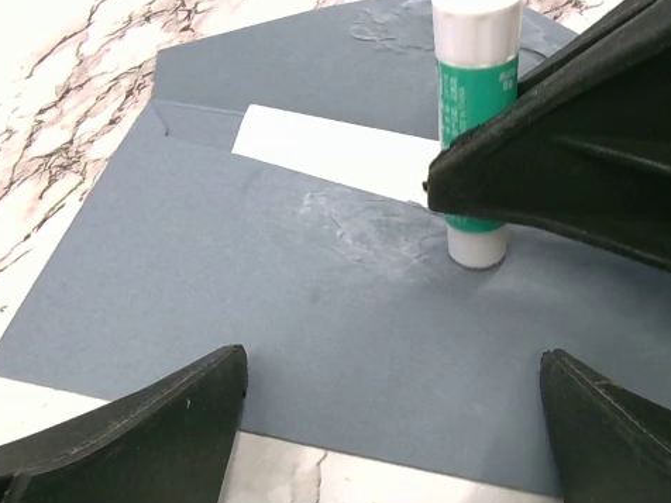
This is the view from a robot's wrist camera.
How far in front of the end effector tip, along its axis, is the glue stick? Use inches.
1.4in.
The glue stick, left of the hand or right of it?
Right.
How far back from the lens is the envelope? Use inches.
6.1in.
